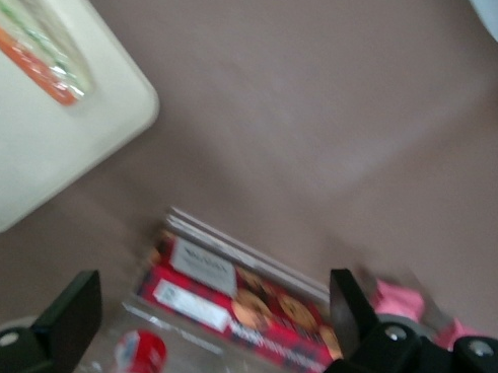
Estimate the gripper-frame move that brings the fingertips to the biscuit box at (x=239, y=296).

right by 0.2 in, then down by 5.4 in, then forward by 8.9 in

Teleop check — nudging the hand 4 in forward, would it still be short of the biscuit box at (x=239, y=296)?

yes

